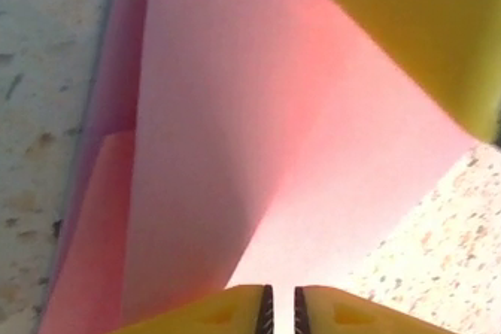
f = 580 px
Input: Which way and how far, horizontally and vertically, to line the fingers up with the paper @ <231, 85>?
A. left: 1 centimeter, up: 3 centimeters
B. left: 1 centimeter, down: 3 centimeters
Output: A
